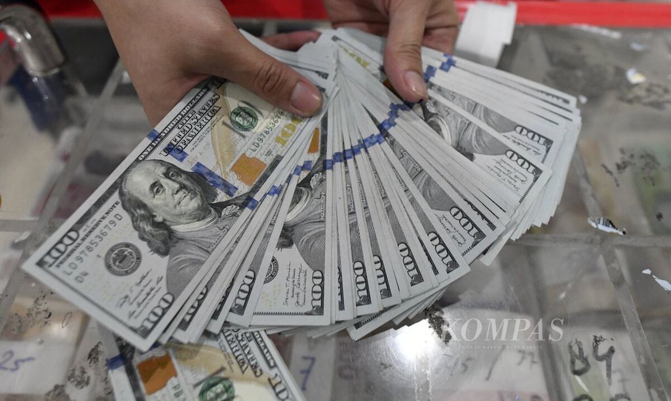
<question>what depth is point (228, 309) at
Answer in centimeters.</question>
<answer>about 21.6 cm</answer>
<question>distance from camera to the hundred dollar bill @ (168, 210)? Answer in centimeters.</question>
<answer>about 23.0 cm</answer>
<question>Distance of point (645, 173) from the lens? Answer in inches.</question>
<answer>about 11.0 in</answer>
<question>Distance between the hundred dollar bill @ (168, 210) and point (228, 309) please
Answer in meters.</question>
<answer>about 0.053 m</answer>
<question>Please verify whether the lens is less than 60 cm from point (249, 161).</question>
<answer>yes</answer>
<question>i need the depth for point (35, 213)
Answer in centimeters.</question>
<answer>about 26.1 cm</answer>
